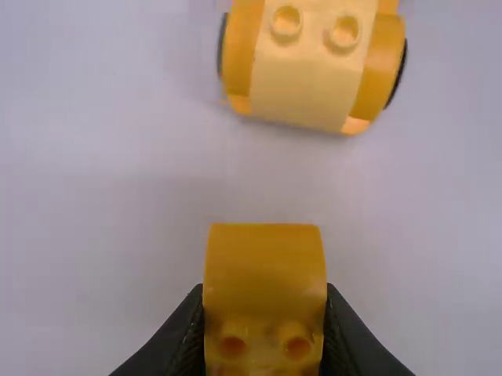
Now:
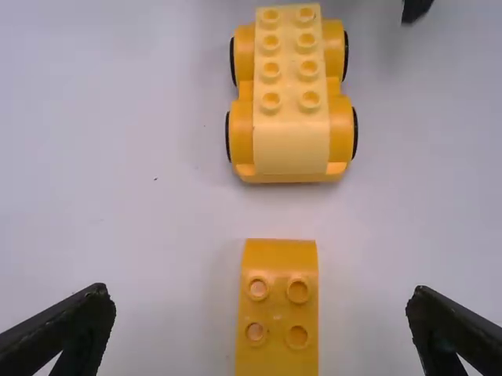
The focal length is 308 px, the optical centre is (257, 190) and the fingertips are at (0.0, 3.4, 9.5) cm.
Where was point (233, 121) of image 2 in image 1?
[230, 32]
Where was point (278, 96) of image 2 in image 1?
[299, 16]
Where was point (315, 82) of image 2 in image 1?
[360, 0]
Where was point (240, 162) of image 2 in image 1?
[232, 92]
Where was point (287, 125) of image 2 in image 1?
[303, 64]
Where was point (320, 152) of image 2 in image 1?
[340, 105]
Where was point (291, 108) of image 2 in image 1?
[313, 39]
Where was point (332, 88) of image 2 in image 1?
[386, 4]
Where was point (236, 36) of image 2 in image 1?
out of view
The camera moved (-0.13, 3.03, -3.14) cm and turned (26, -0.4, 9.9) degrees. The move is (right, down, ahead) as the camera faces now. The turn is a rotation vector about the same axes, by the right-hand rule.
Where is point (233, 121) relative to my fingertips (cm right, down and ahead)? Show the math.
Match in image 1: (230, 32)
Lens distortion: small
Corrected for the turn = (230, 32) rotated by (-26, 0.4, -9.9) degrees = (222, 189)
Shift in y = 189 - 121 = 68 px
Pixels from centre = 189 - 190 = -1 px
Depth = (focal length * move down - pixels from centre * move ahead) / shift = (308 * 3.03 - (-1) * (-3.14)) / 68 = (933.24 - 3.14) / 68 = 930.1 / 68 = 13.7 cm
Right of the camera = (x - centre x) * depth / focal length = (233 - 257) * 13.7 / 308 = -1.1 cm
Down from the camera = (y - centre y) * depth / focal length = (121 - 190) * 13.7 / 308 = -3.1 cm
Offset = (right, down, depth) - fingertips = (-1.1, -3.1, 13.7) - (0.0, 3.4, 9.5) = (-1.1, -6.5, 4.2) cm
Between the fingers? no
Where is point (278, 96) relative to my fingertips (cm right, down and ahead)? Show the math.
Match in image 1: (299, 16)
Lens distortion: small
Corrected for the turn = (299, 16) rotated by (-26, 0.4, -9.9) degrees = (280, 167)
Shift in y = 167 - 96 = 71 px
Pixels from centre = 167 - 190 = -23 px
Depth = (focal length * move down - pixels from centre * move ahead) / shift = (308 * 3.03 - (-23) * (-3.14)) / 71 = (933.24 - 72.22) / 71 = 861.02 / 71 = 12.1 cm
Right of the camera = (x - centre x) * depth / focal length = (278 - 257) * 12.1 / 308 = 0.8 cm
Down from the camera = (y - centre y) * depth / focal length = (96 - 190) * 12.1 / 308 = -3.7 cm
Offset = (right, down, depth) - fingertips = (0.8, -3.7, 12.1) - (0.0, 3.4, 9.5) = (0.8, -7.1, 2.6) cm
Between the fingers? no
